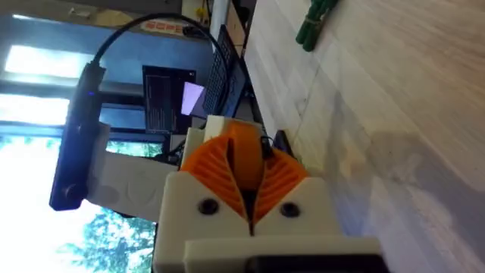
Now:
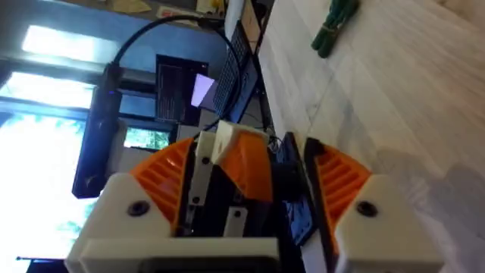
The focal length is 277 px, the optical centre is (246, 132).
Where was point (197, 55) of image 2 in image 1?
[184, 64]
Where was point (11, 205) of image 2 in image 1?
[3, 231]
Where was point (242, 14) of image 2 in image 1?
[226, 19]
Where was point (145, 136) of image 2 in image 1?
[138, 149]
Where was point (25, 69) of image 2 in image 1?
[9, 90]
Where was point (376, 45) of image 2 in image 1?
[361, 31]
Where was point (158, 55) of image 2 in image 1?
[144, 66]
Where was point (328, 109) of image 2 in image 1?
[318, 103]
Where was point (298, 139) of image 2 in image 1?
[290, 136]
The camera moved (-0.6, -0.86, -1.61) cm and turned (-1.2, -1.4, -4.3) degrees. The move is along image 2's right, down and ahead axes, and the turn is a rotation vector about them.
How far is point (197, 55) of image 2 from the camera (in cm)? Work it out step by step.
In image 1: (184, 64)
Lens distortion: small
Corrected for the turn = (184, 64) rotated by (1.2, 1.4, 4.3) degrees = (196, 54)
Shift in x = 196 - 197 = -1 px, too small to triangulate
Depth ≈ 325.0 cm
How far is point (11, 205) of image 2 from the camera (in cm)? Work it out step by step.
In image 1: (3, 231)
Lens distortion: small
Corrected for the turn = (3, 231) rotated by (1.2, 1.4, 4.3) degrees = (10, 205)
Shift in x = 10 - 11 = -1 px, too small to triangulate
Depth ≈ 302.4 cm
